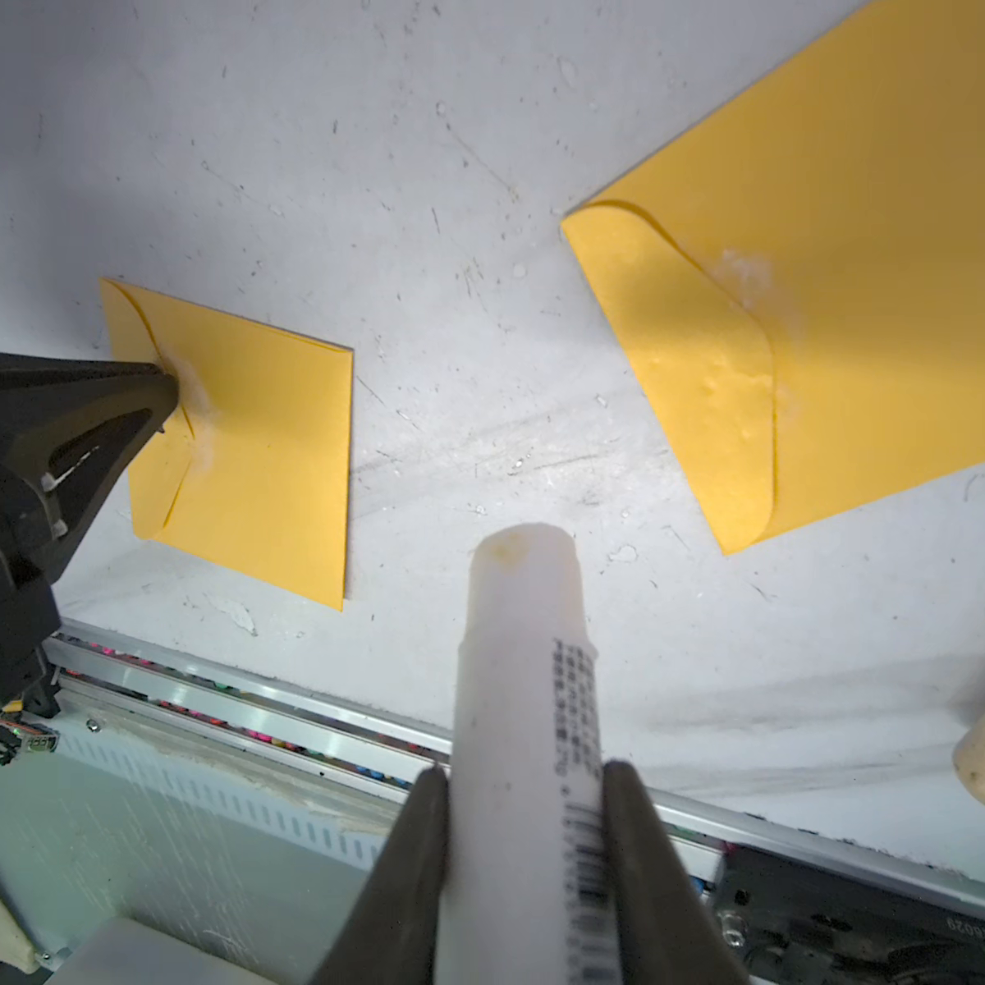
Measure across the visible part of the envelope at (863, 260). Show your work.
Physical size ≈ 10.8 cm
Endpoints: (792, 59), (940, 475)
Apparent size = √((940 − 792)² + (475 − 59)²) = 442 px
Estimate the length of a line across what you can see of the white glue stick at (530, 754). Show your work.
Physical size ≈ 2.2 cm
Endpoints: (451, 754), (600, 754)
Apparent size = 600 − 451 = 149 px
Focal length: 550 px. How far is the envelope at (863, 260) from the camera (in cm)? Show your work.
Depth = focal length × physical size ÷ apparent size = 550 × 10.8 ÷ 442 = 13.4 cm
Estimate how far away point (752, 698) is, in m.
0.207
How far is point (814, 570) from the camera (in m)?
0.179
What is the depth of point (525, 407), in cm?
18.4
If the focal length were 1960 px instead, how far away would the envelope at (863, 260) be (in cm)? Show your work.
Depth = focal length × physical size ÷ apparent size = 1960 × 10.8 ÷ 442 = 47.9 cm
